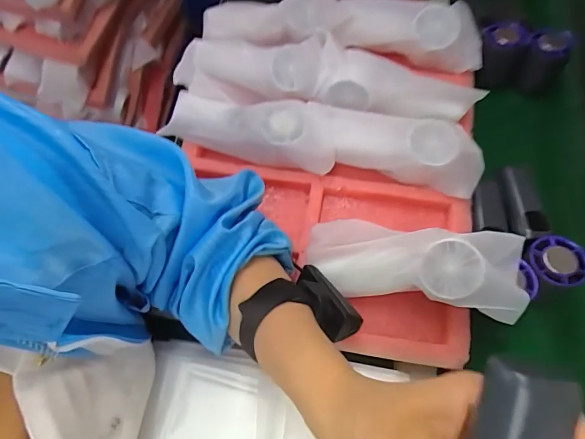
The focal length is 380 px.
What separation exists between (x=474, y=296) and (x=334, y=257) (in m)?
0.128

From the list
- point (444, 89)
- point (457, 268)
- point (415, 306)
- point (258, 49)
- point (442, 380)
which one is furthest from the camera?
point (258, 49)

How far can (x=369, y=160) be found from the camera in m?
0.415

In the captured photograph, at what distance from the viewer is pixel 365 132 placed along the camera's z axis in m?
0.413

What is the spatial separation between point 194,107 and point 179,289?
22.7 cm

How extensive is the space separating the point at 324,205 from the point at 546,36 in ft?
1.171

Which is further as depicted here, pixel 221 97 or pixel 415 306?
pixel 221 97

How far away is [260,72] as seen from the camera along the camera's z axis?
0.446 m

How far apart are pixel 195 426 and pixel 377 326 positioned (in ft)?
0.629

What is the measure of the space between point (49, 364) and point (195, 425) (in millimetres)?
158

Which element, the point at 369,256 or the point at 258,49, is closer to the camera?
the point at 369,256

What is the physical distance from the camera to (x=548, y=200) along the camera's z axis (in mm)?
851

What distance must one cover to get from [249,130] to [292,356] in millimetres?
252

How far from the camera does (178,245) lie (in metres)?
0.297

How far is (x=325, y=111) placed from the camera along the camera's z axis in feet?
1.403

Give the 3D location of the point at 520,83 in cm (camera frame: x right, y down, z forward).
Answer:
(30.3, -18.1, 51.0)

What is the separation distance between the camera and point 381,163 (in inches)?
16.20

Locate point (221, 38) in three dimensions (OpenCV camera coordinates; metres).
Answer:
(-0.087, -0.222, 0.472)

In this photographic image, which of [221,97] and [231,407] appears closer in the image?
[231,407]

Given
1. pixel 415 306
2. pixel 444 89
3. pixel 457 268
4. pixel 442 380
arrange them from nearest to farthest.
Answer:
pixel 442 380 < pixel 457 268 < pixel 415 306 < pixel 444 89

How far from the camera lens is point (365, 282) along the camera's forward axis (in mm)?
361

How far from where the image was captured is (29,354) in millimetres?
220

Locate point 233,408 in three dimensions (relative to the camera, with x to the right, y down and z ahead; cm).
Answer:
(-5.4, 17.3, 35.0)
